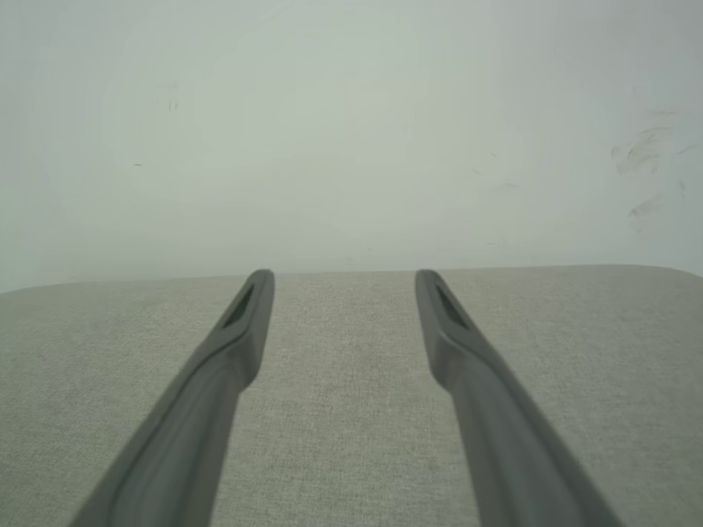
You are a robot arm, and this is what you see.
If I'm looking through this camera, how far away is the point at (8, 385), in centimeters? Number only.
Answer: 32.8
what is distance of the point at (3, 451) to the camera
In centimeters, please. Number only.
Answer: 25.9
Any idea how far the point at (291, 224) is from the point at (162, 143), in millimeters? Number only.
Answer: 271
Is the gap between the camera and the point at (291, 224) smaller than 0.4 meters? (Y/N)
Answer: N
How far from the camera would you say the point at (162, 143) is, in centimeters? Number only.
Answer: 62.8
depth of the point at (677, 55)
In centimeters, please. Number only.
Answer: 47.5
